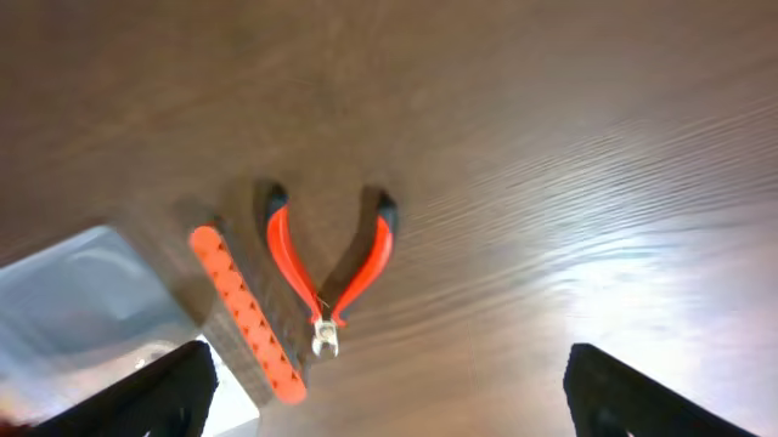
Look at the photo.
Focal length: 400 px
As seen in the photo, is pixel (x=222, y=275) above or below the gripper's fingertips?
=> Pixel (x=222, y=275) appears above the gripper's fingertips in the photo.
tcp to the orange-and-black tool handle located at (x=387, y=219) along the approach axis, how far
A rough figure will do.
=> It's 12cm.
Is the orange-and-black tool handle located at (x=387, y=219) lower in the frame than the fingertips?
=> No.
